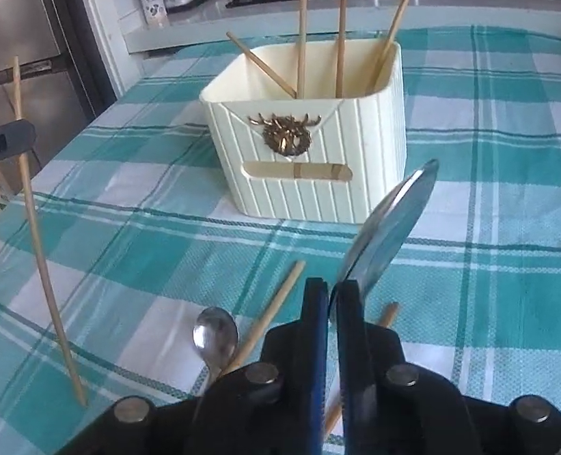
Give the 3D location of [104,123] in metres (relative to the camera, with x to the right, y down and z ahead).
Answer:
(-0.303, -0.167, 0.654)

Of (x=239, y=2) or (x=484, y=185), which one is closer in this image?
(x=484, y=185)

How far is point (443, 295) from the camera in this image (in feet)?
0.95

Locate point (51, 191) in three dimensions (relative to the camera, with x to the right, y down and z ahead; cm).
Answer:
(-32.3, -4.1, 52.6)

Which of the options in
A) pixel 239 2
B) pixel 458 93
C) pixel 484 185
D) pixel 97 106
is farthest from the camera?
pixel 97 106

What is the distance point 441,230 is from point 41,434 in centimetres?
37.1

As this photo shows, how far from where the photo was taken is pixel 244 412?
73 mm

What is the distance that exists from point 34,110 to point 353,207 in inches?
47.56

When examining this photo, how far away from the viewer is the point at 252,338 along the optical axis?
0.976ft

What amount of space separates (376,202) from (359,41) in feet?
0.52

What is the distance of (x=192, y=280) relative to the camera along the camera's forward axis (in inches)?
14.08

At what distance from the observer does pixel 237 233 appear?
1.271 feet

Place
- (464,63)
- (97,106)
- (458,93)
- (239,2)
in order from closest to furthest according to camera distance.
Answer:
(458,93)
(464,63)
(239,2)
(97,106)

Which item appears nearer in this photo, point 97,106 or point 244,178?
point 244,178

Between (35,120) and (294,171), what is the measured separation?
1.19 m

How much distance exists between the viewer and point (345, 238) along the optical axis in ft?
1.17

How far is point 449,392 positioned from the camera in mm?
73

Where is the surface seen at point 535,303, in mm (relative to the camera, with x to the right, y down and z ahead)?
(182, 60, 261)

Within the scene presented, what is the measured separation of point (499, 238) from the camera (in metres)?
0.31

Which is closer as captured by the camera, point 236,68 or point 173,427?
point 173,427

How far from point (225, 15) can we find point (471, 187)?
26.63 inches

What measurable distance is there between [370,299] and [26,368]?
30.7 cm

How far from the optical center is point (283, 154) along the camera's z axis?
330mm
